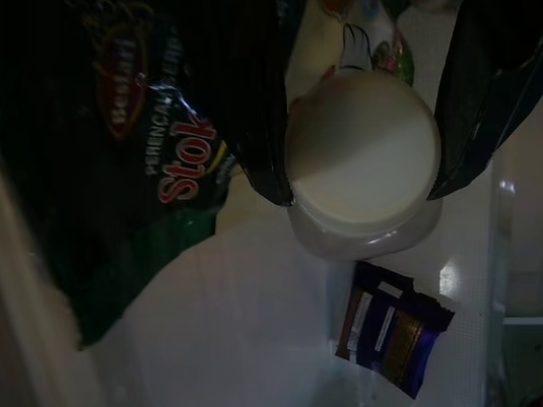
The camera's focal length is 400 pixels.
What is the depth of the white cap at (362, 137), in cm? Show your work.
True span ≈ 3.6 cm
Endpoints: (362, 72), (362, 233)
Span in the image = 233 - 72 = 161 px
Distance from the camera = focal length · true span / span in the image = 400 · 3.6 / 161 = 8.9 cm
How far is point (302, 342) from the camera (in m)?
0.271
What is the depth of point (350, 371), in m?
0.298
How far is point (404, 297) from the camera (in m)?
0.248
